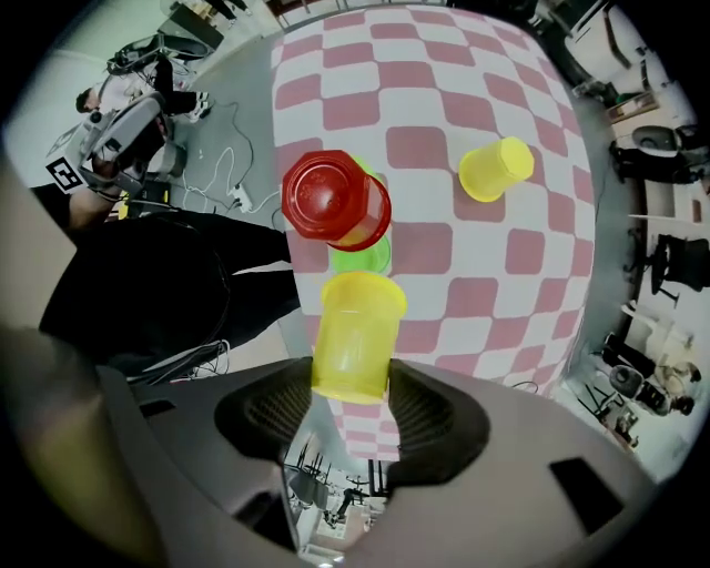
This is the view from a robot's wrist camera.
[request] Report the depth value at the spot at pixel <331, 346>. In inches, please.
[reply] around 3.0in
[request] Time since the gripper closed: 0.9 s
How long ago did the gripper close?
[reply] The gripper closed 0.9 seconds ago.
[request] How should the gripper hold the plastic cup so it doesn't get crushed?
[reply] Gently, by its sides
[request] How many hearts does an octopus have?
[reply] Three
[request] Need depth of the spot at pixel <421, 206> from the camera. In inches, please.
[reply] around 8.0in
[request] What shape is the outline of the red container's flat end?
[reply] Roughly octagonal
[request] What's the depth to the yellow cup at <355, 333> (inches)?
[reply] around 2.9in
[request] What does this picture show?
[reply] A gripper holds a yellow cup over a pink and white checkered surface, with a red container and another yellow cup nearby, in a room with people in the background.
